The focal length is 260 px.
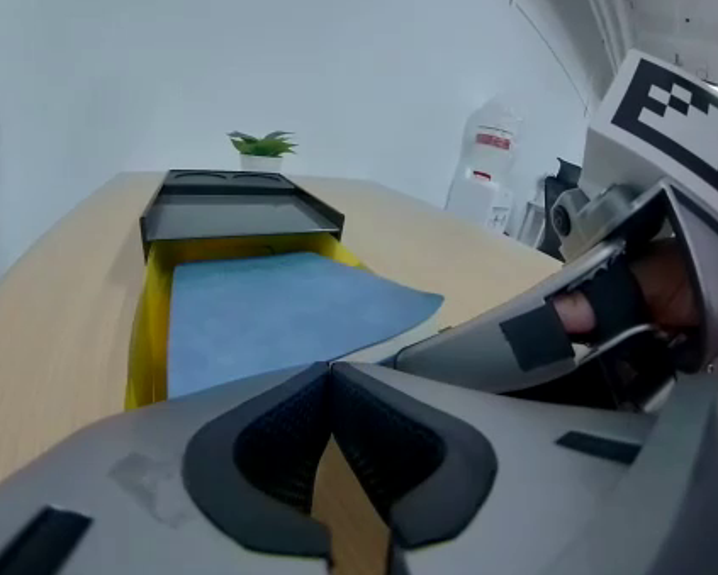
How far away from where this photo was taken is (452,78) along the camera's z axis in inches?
39.68

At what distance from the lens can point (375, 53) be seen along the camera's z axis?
0.75m

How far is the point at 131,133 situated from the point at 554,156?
3306 mm

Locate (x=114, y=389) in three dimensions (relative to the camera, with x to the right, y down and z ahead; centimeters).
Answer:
(-15.5, 7.6, 12.4)

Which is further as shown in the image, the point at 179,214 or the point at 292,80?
the point at 292,80

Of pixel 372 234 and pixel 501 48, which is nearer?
pixel 372 234

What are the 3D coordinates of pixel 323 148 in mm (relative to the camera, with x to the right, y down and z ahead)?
(-127, -526, 872)

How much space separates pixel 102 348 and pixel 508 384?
9.80 inches

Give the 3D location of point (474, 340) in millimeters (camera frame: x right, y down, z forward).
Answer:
(41, 20, 92)

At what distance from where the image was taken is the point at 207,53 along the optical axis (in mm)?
481

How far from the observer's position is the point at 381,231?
1.605 ft

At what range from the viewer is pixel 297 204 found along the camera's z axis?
13.06 inches

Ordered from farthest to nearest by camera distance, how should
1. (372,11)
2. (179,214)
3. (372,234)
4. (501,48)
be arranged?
(501,48), (372,11), (372,234), (179,214)

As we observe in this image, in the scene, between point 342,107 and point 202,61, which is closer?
point 202,61

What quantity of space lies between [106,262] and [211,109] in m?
0.66

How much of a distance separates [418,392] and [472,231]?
0.65m

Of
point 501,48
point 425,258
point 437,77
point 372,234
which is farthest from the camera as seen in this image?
point 501,48

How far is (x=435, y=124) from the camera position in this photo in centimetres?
110.6

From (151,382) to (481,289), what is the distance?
0.39 meters

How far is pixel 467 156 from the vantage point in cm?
130.6

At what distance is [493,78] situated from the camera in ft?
3.79

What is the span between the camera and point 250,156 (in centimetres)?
48.1

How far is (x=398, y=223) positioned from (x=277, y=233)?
37.9 centimetres
